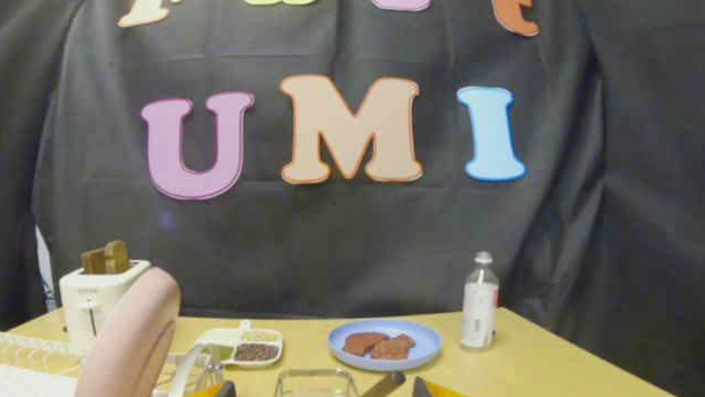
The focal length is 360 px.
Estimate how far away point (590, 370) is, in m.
0.480
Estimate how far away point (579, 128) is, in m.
0.955
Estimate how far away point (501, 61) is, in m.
0.918
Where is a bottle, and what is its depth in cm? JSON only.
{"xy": [483, 289], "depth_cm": 61.9}
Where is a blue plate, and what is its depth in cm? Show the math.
Position in the image: (394, 328)
Edge pixels: (329, 345), (440, 345)
Span in the image = 440 - 329 = 111 px
Real span ~ 20.3 cm
Distance = focal length * real span / span in the image = 360 * 20.3 / 111 = 65.8 cm
